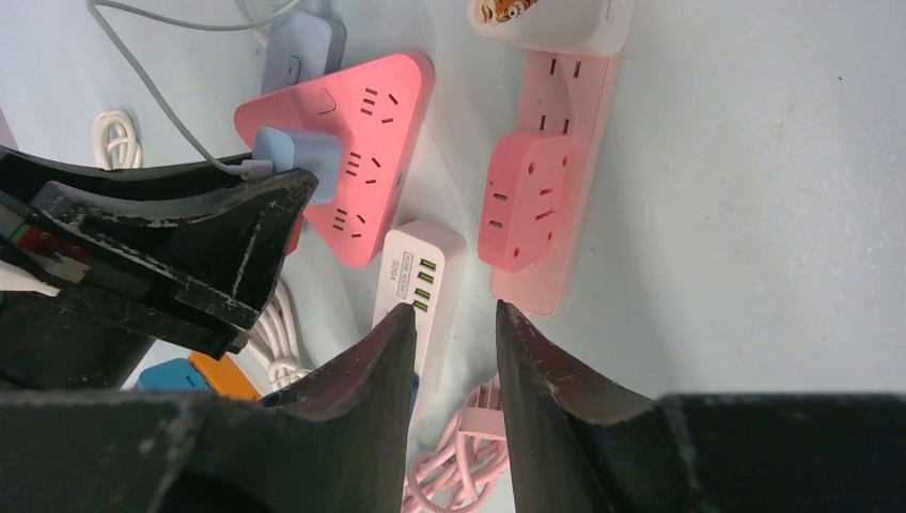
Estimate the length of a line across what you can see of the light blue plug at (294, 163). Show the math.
Physical size ≈ 4.9 cm
Edge pixels: (252, 154), (338, 173)
Size in pixels = √((338 - 252)² + (173 - 154)²) = 88 px
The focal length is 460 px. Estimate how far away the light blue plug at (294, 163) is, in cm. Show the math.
Depth = focal length × physical size / size in pixels = 460 × 4.9 / 88 = 25.6 cm
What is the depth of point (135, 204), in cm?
16.8
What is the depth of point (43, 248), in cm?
14.7
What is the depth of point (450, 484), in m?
0.358
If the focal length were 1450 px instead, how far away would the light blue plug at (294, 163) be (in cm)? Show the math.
Depth = focal length × physical size / size in pixels = 1450 × 4.9 / 88 = 80.7 cm
